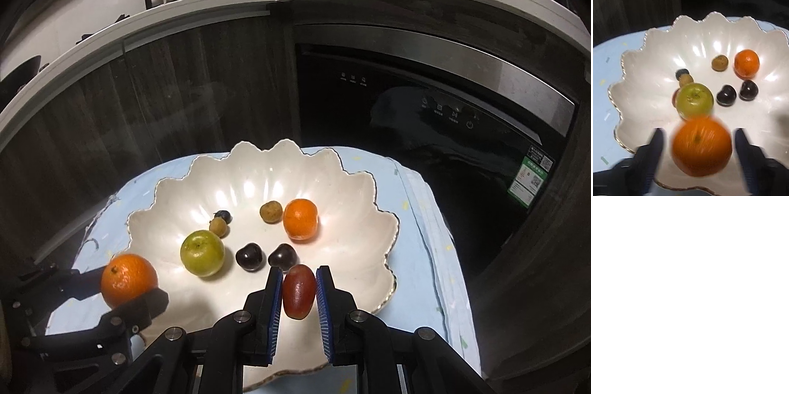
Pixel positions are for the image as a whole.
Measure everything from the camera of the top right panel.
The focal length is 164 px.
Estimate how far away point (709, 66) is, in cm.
27.8
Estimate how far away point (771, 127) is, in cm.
20.6
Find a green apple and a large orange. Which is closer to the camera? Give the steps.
Green apple: at (695, 100), depth ≈ 18.9 cm
Large orange: at (702, 146), depth ≈ 9.1 cm
Comparison: 9.1 < 18.9
Answer: large orange
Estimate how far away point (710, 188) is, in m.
0.125
